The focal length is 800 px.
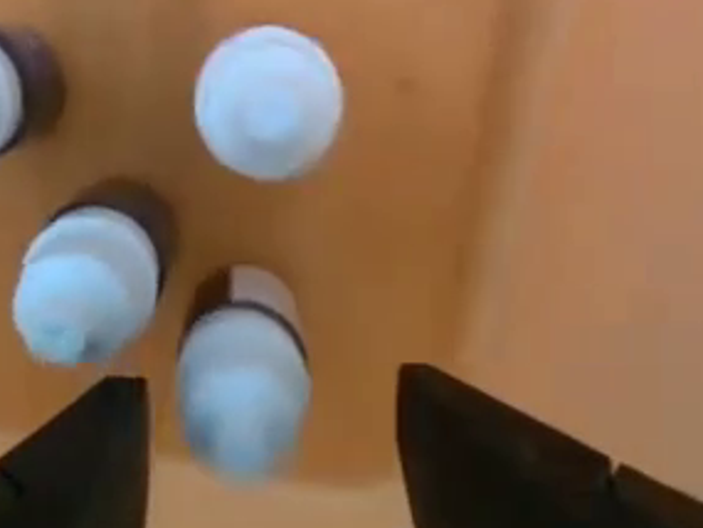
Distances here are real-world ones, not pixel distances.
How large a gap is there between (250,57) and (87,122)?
42mm

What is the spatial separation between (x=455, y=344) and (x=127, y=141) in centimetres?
6.0

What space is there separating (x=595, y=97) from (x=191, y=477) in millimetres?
86

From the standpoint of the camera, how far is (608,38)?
12.4 centimetres

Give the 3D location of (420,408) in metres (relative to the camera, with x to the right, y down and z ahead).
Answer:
(0.008, 0.017, 0.100)

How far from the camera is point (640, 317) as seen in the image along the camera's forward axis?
0.440 ft

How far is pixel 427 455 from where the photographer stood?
3.84 inches

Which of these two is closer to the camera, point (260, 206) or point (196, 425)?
point (196, 425)

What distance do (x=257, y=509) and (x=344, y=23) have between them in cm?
7.9

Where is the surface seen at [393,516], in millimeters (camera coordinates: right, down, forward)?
(6, 42, 137)

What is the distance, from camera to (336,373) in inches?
5.13

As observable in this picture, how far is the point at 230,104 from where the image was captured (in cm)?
8.6

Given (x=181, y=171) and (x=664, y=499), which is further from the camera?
(x=181, y=171)

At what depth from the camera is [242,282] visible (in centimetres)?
11.9

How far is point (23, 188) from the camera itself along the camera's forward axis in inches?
4.62

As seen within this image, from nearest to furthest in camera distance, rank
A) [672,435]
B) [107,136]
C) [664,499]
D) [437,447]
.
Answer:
[664,499] → [437,447] → [107,136] → [672,435]

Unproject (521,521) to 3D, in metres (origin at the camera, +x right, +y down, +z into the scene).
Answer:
(0.015, 0.024, 0.078)

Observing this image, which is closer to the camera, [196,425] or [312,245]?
[196,425]

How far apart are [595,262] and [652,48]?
0.032 m

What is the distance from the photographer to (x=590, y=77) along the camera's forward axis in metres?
0.125

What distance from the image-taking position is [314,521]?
136mm

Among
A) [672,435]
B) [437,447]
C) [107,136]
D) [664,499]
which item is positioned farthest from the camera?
[672,435]

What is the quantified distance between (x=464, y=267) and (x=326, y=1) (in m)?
0.046
